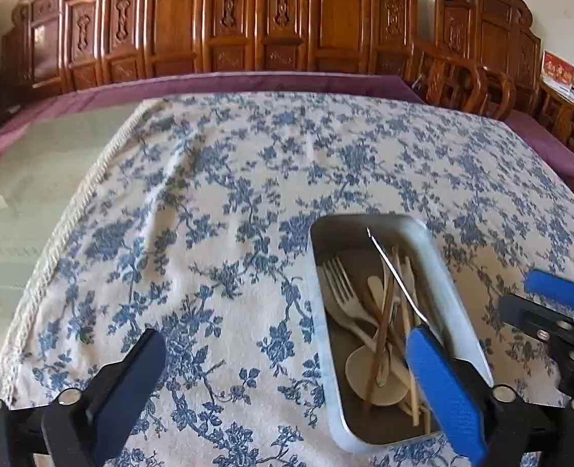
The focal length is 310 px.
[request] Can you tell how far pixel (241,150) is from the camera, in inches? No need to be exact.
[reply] 19 inches
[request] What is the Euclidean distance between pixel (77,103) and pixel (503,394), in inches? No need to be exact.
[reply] 57 inches
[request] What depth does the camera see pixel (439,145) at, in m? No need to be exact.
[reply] 0.55 meters
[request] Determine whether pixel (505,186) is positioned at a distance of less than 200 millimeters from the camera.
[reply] no
